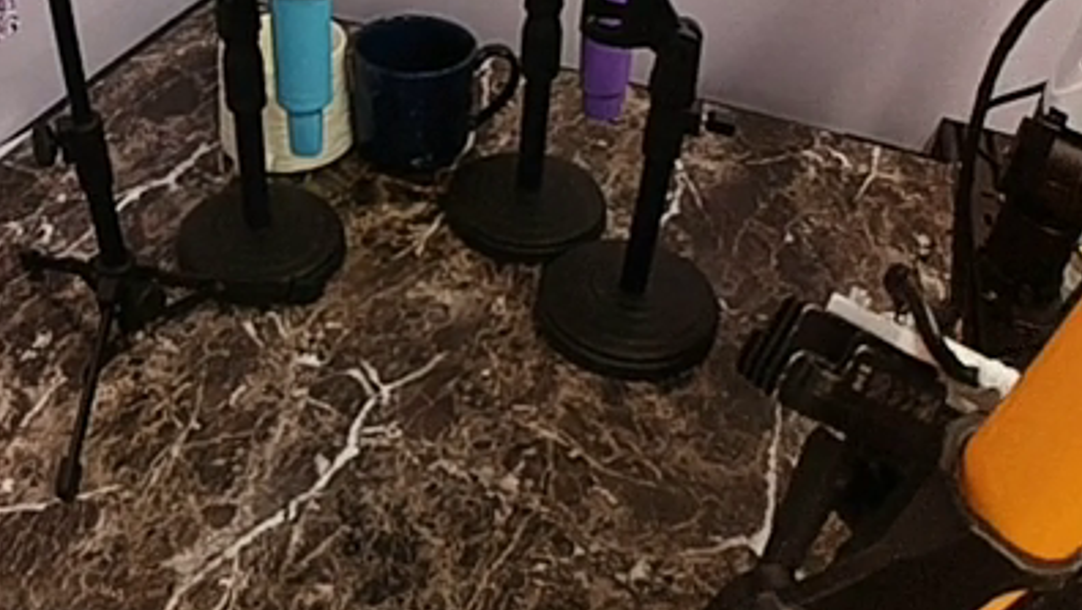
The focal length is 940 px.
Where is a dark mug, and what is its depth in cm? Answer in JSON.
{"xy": [405, 116], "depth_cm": 64.4}
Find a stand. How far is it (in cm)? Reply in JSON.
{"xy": [525, 203], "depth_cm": 62.4}
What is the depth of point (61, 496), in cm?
43.3
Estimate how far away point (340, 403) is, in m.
0.501
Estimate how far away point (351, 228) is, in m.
0.625
